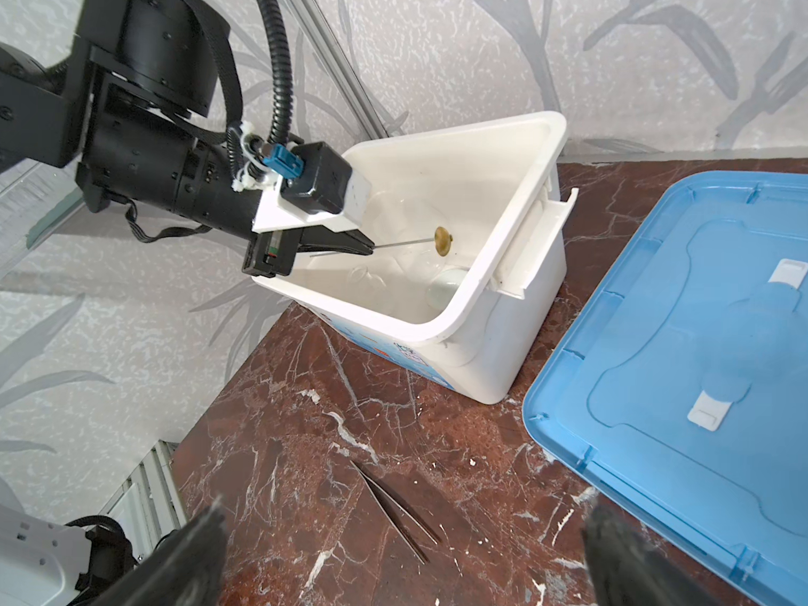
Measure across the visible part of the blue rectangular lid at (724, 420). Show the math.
True span: about 35.7 cm
Endpoints: (724, 172), (724, 577)
Span in the image = 577 - 172 = 405 px
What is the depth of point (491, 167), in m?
0.393
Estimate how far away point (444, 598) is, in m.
0.312
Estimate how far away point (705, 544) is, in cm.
24.6
